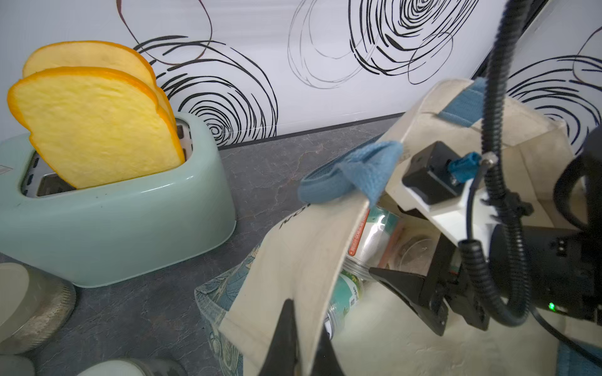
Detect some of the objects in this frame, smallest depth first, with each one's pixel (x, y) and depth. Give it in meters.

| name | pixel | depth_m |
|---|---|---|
| yellow bread slice | [93, 126] | 0.186 |
| yellow bread slice | [101, 54] | 0.189 |
| mint green toaster | [107, 234] | 0.220 |
| clear plastic container | [371, 241] | 0.271 |

